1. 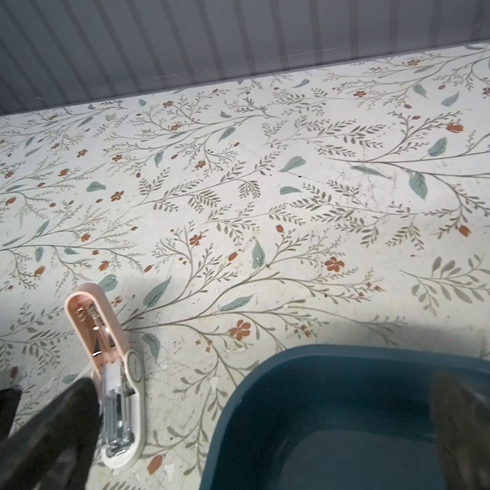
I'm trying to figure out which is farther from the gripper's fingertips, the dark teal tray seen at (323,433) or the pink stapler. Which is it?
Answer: pink stapler
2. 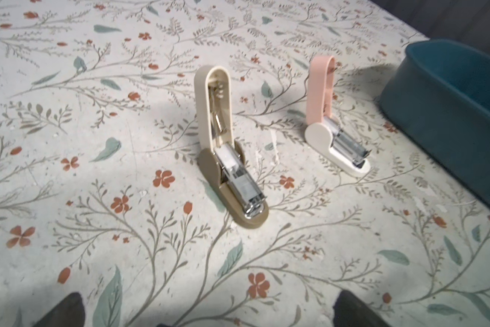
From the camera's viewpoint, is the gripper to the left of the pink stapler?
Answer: yes
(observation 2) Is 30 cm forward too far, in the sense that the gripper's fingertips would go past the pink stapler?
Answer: yes
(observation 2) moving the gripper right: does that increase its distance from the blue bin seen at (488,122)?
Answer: no
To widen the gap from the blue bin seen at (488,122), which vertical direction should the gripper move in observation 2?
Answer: down
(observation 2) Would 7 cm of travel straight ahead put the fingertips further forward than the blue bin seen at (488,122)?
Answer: no
